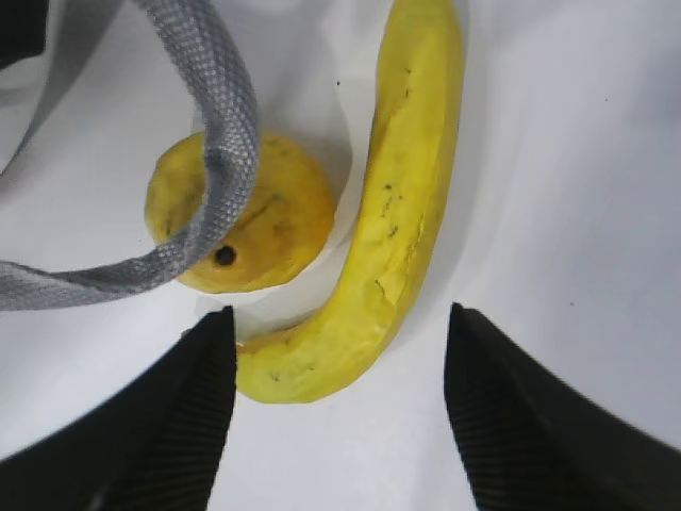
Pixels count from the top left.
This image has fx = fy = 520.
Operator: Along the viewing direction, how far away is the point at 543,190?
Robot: 22.6cm.
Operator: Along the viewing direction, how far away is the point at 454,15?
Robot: 21.0cm.
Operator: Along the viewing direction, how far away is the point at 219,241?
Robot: 16.4cm.
